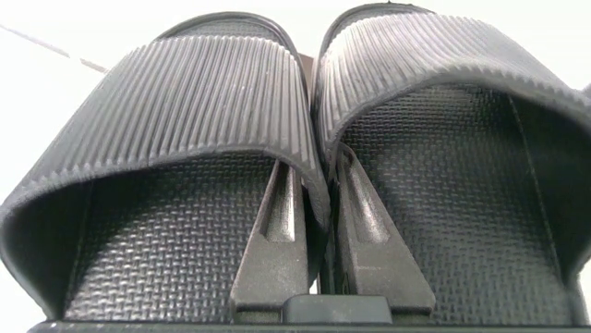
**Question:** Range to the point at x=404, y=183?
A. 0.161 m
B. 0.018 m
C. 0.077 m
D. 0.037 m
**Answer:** A.

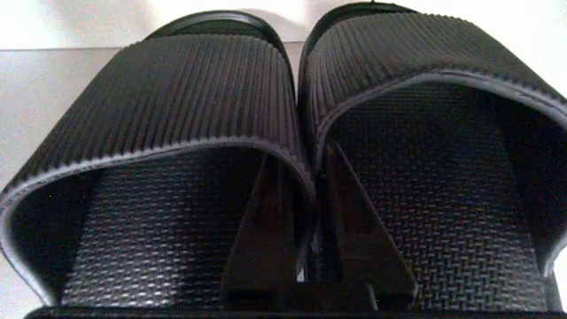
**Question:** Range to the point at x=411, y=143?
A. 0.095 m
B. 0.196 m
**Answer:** B.

